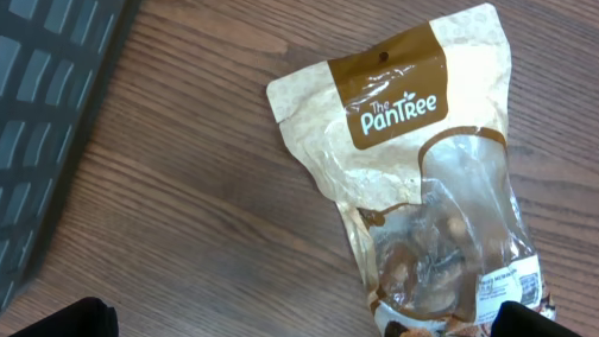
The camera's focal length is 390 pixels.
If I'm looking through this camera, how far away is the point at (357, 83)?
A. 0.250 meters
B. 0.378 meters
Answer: A
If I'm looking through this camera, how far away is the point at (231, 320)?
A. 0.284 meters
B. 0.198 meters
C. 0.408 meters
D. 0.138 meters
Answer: A
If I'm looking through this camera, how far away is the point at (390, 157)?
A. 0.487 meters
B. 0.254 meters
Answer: B
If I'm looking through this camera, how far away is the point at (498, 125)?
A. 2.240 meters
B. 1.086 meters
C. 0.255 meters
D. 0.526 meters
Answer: C
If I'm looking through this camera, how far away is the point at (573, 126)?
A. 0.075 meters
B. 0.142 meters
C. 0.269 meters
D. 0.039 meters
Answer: C
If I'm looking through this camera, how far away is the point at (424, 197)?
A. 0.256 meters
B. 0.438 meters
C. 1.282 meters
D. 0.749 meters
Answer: A
